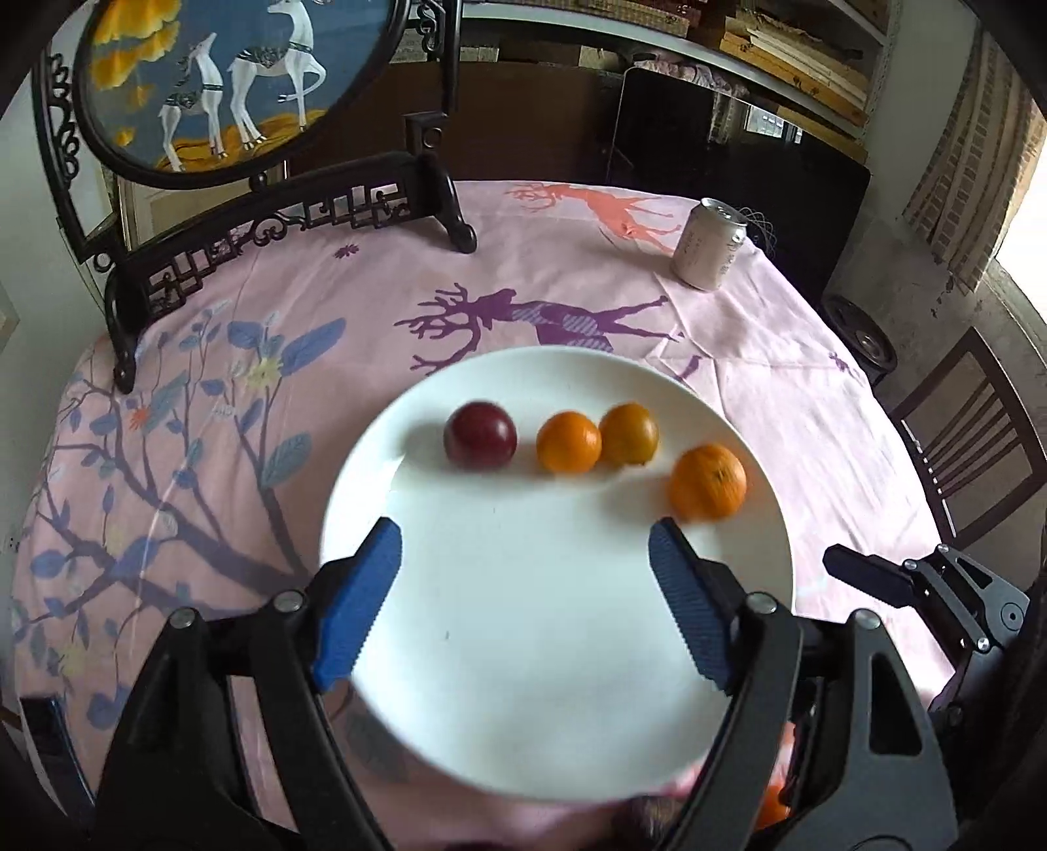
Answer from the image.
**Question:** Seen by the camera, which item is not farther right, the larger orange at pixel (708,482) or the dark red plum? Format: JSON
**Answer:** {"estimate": "the dark red plum"}

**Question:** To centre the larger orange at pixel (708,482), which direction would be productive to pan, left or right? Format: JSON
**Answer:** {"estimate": "right"}

